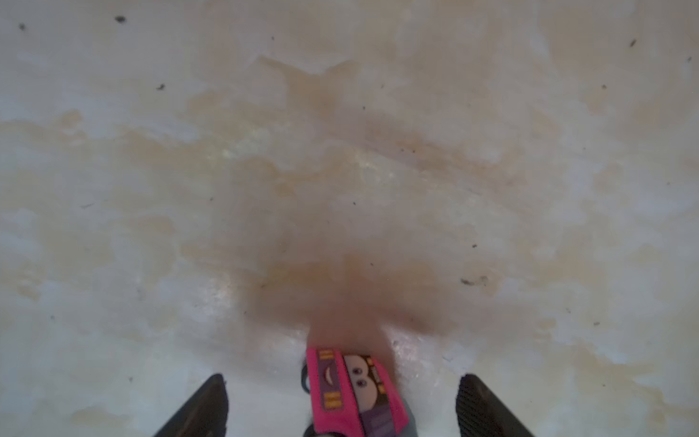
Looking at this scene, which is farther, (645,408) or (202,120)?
(645,408)

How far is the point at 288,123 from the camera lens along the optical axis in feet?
0.301

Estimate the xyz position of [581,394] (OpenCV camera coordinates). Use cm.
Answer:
(8.7, 6.1, 12.3)

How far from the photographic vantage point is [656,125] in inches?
3.95

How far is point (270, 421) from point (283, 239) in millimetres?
64

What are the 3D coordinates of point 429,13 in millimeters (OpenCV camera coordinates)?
(22, -54, 88)

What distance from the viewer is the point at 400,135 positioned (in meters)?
0.095

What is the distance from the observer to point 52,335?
102 millimetres

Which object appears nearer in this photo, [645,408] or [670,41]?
[670,41]

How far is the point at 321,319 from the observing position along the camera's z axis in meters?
0.108

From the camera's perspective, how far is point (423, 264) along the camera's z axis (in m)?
0.106

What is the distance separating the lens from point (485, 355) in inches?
4.56

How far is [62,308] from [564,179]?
0.537 feet

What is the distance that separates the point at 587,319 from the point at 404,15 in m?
0.114

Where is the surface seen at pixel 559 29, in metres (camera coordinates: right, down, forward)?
(0.061, -0.051, 0.091)

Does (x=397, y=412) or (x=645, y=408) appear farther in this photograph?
(x=645, y=408)

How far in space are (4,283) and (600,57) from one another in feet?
0.628

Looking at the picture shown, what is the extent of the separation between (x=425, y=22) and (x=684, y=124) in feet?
0.289

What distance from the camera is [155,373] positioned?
10.8 centimetres

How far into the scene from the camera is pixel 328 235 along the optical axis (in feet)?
0.331

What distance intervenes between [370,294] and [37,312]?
0.346 feet
